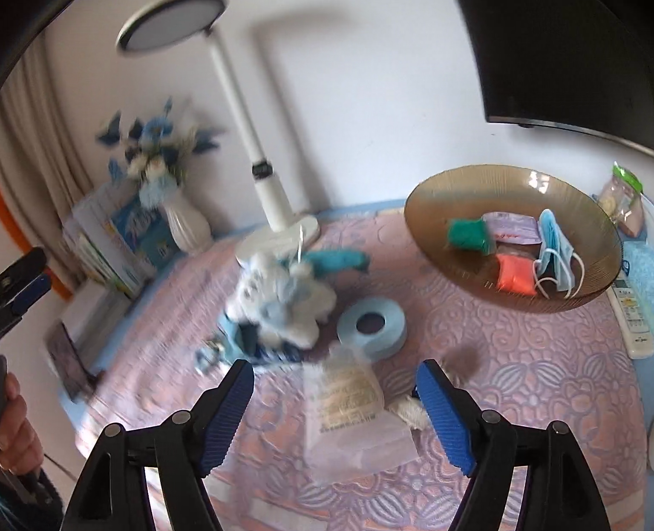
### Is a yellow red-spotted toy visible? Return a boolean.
false

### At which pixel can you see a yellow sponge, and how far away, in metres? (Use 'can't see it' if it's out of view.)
can't see it

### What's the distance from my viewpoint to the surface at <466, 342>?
approximately 0.215 m

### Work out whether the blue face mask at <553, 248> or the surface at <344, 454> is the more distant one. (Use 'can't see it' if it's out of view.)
the blue face mask at <553, 248>

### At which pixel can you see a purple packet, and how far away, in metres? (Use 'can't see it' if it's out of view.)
<513, 226>, 0.282 m

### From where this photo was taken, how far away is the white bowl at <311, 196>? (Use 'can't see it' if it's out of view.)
can't see it

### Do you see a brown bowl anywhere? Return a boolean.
true

